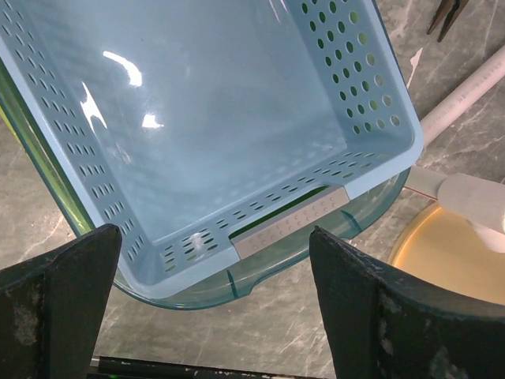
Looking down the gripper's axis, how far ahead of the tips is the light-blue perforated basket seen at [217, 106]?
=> 0.15 m.
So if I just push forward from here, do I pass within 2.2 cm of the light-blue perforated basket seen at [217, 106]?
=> Nope.
